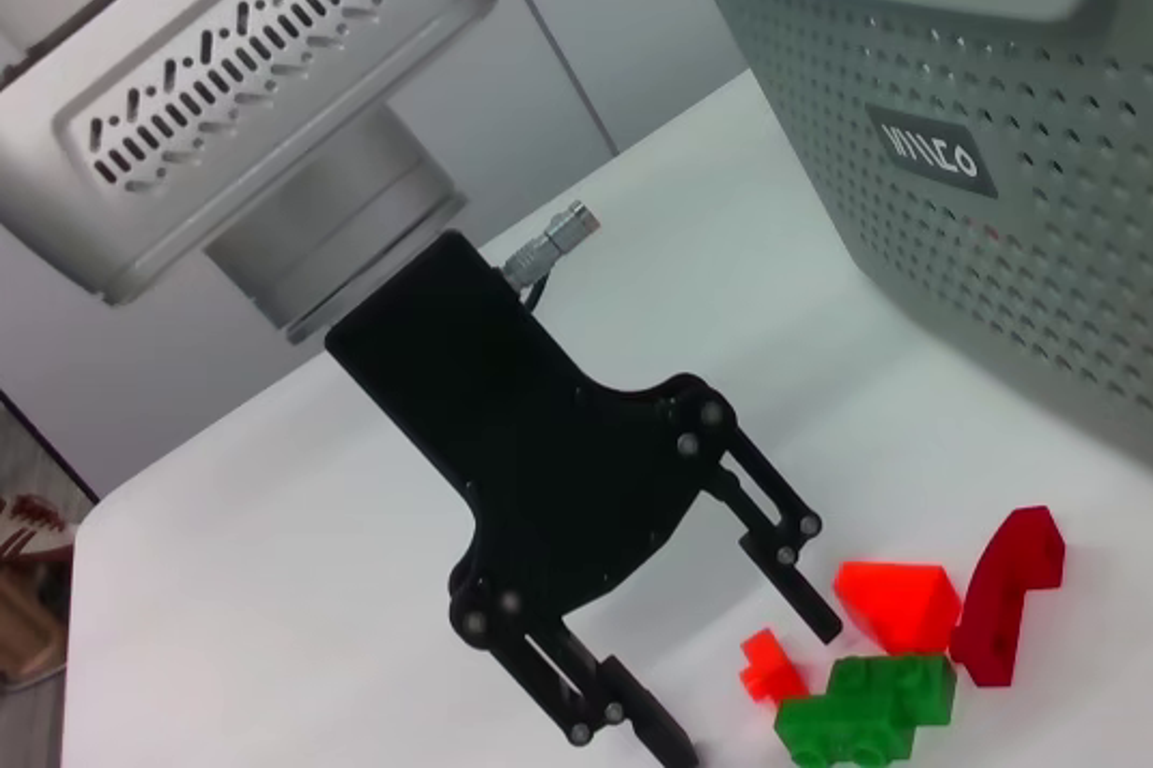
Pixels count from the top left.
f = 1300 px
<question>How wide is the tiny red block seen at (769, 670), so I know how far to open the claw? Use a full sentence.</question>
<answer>Measured across, the tiny red block seen at (769, 670) comes to 0.014 m.</answer>
